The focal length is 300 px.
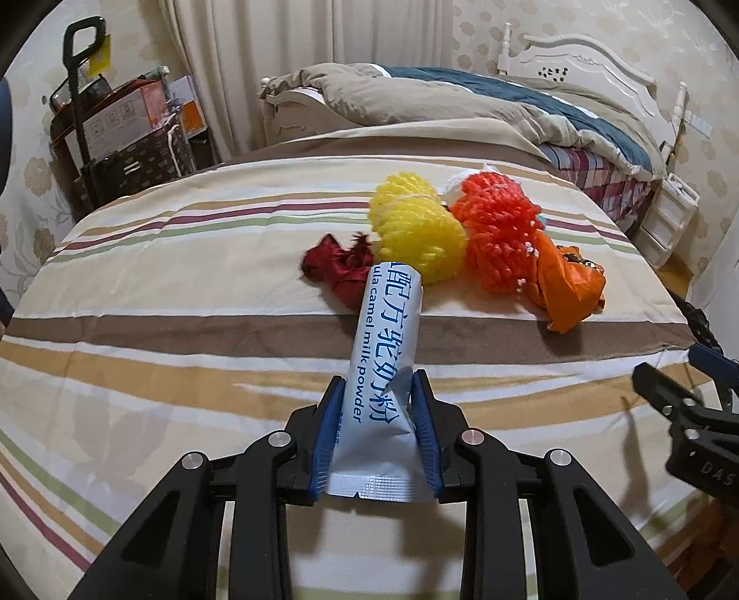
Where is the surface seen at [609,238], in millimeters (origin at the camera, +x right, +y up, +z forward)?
(248, 67, 225)

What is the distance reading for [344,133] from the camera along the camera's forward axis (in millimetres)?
334

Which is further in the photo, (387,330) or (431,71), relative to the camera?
(431,71)

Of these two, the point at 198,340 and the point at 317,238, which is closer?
the point at 198,340

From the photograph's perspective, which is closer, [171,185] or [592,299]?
[592,299]

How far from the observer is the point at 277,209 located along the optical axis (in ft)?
0.798

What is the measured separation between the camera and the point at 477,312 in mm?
164

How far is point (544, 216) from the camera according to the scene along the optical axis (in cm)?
24.2

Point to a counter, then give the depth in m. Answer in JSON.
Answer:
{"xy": [181, 324], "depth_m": 0.160}

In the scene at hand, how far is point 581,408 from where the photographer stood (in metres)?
0.119

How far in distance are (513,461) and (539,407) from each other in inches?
3.07

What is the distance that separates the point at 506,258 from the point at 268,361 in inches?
5.56

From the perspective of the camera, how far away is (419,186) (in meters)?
0.177

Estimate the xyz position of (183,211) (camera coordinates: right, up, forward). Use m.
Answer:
(-0.197, 0.095, 0.257)

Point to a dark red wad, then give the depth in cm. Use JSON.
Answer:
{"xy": [335, 269], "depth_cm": 16.6}

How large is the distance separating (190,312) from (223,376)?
5.9cm

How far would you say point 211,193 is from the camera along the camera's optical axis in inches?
10.95

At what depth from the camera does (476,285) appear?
179 mm

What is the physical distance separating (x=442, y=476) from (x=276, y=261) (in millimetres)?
172
